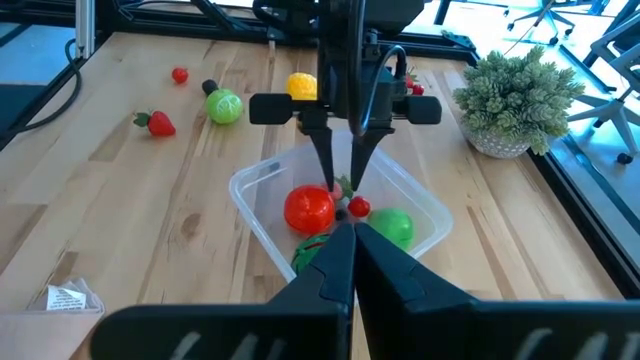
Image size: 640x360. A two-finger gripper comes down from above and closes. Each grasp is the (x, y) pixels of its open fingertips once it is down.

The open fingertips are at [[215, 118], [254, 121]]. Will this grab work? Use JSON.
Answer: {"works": false, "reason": "finger_hits_object"}

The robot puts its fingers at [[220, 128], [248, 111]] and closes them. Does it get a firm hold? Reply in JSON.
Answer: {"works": true}

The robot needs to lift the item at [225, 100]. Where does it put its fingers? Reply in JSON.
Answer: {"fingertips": [[200, 117], [250, 113]]}

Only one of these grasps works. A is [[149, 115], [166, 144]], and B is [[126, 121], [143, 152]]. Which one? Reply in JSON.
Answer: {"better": "A", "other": "slips"}

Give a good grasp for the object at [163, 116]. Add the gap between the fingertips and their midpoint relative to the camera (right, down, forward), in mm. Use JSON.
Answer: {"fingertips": [[124, 128], [188, 130]], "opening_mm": 83, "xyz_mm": [-234, -70, 443]}

